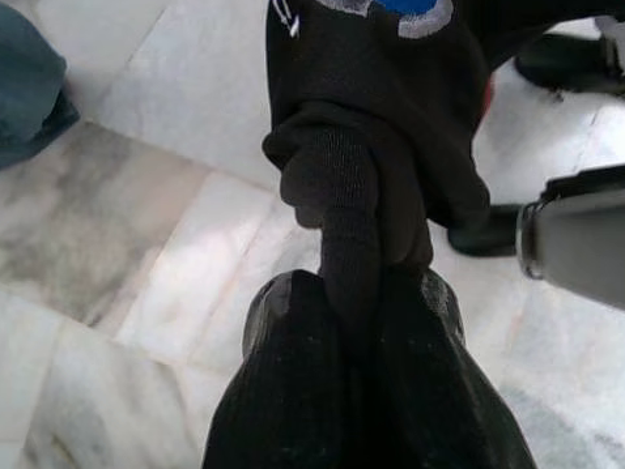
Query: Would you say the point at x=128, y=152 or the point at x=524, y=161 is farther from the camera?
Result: Given the point at x=128, y=152 and the point at x=524, y=161, the farther one from the lens is the point at x=128, y=152.
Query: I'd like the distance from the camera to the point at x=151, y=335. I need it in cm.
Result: In camera coordinates, the point at x=151, y=335 has a depth of 74.1cm.
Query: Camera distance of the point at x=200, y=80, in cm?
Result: The depth of the point at x=200, y=80 is 76.6cm.
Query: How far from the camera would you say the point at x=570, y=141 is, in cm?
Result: From where the picture was taken, the point at x=570, y=141 is about 66.0cm away.
